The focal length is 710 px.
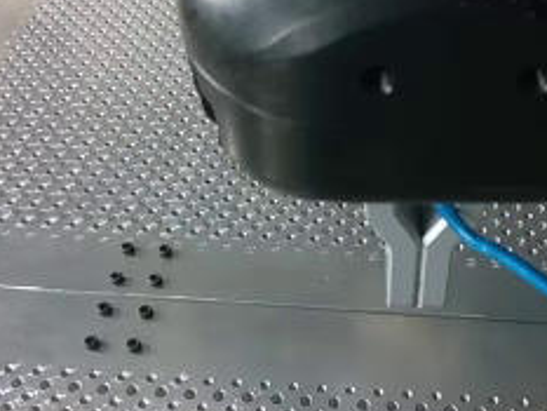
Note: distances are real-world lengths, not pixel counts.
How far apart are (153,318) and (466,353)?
0.764ft

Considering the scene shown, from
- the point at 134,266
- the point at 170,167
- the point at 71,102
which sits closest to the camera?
the point at 134,266

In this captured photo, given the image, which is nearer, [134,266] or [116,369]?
[116,369]

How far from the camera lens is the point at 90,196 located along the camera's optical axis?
2.107ft

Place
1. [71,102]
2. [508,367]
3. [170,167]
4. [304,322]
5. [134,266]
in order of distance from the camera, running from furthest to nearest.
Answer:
1. [71,102]
2. [170,167]
3. [134,266]
4. [304,322]
5. [508,367]

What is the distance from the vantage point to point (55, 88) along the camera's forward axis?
75.5 centimetres

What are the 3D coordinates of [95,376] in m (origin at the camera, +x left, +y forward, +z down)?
(0.124, 0.516, 0.121)

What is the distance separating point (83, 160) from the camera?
67.5 cm

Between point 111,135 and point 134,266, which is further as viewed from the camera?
point 111,135

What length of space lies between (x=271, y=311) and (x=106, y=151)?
0.243 m

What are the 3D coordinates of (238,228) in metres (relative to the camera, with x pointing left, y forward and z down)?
(0.029, 0.603, 0.020)

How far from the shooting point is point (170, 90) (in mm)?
742

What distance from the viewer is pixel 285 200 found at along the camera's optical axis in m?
0.622

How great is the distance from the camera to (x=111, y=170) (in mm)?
663

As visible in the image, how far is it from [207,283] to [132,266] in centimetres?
6.3

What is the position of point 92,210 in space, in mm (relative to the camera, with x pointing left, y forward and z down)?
(151, 629, 5)

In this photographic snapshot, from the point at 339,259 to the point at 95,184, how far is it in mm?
231

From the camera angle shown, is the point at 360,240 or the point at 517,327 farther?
the point at 360,240

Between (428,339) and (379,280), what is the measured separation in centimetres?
6.5

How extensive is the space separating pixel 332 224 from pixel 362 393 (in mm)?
162

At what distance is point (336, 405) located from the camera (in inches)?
19.05

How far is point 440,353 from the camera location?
501 millimetres

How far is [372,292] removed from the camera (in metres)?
0.545
